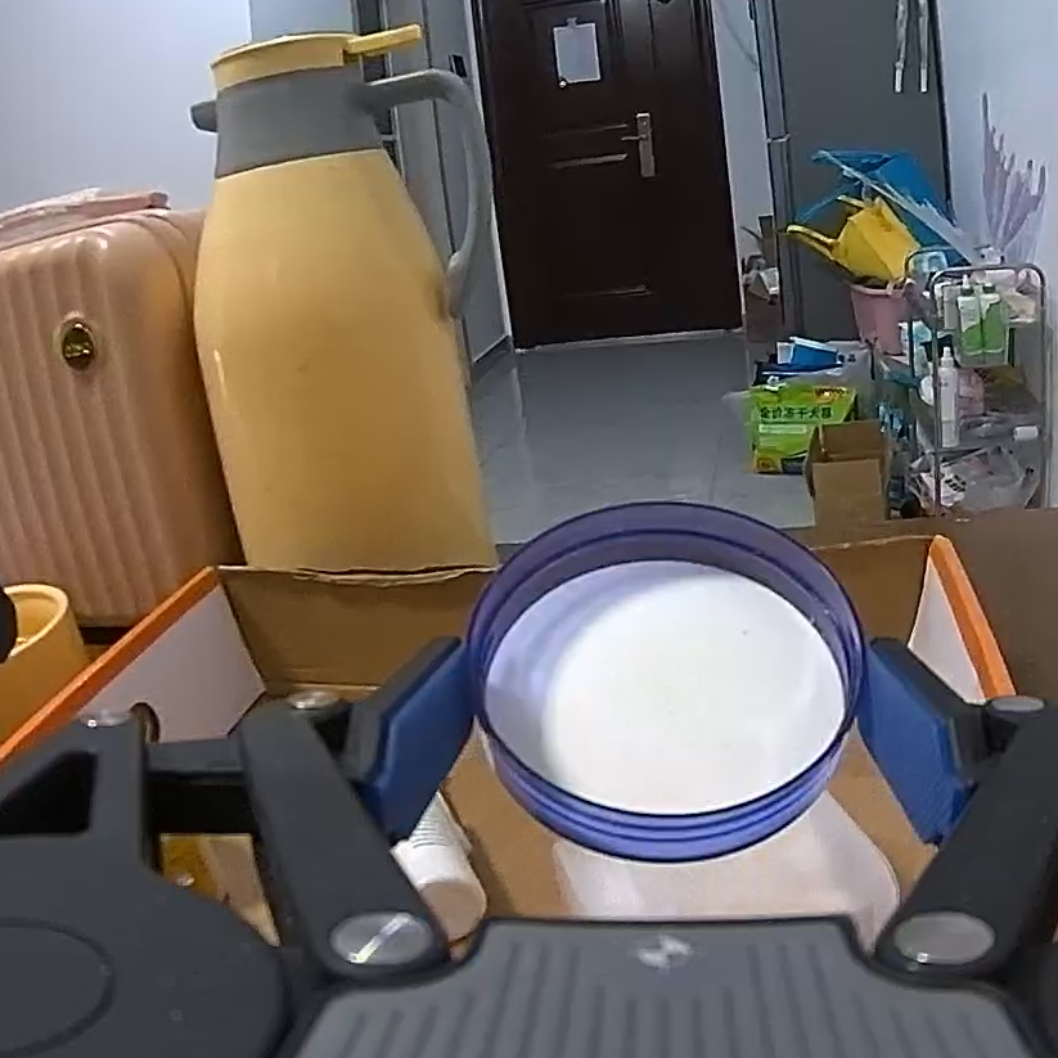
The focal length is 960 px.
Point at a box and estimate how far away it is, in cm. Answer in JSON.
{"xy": [846, 454], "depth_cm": 216.3}
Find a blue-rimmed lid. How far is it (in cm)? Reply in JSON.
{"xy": [725, 540], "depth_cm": 16.3}
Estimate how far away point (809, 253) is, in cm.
295.2
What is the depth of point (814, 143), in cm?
284.5
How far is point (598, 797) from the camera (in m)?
0.132
